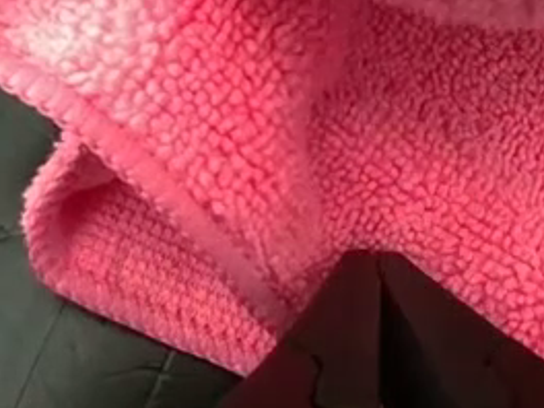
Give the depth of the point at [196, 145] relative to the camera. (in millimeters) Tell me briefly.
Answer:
96 millimetres, roughly.
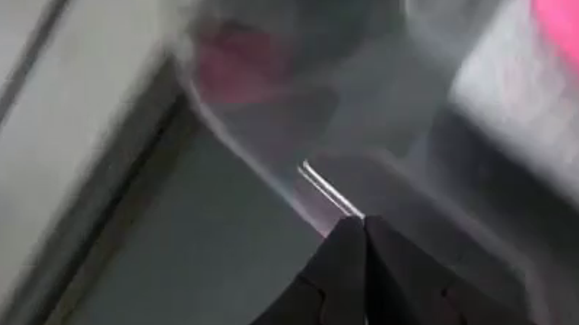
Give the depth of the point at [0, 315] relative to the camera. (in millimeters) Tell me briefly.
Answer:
258 millimetres, roughly.
